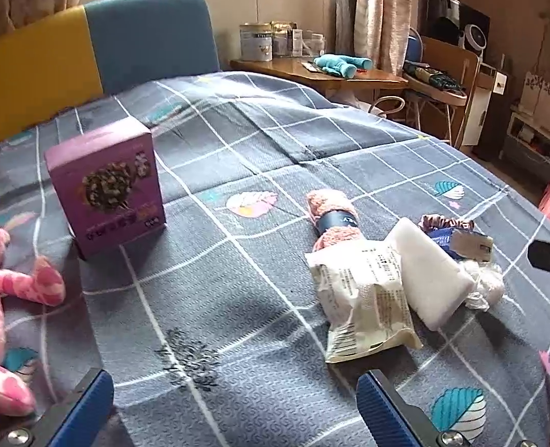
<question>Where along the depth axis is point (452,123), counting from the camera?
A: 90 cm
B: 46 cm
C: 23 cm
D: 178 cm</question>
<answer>D</answer>
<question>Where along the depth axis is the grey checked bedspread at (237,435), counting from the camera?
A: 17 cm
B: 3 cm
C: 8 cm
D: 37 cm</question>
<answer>A</answer>
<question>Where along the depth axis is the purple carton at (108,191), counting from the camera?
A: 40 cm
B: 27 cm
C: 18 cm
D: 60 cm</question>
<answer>B</answer>
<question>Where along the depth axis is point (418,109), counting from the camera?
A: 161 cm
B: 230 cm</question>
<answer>A</answer>
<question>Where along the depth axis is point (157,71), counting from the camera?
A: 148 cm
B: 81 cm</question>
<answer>B</answer>
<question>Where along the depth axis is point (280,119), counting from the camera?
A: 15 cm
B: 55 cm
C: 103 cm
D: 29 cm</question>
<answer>B</answer>
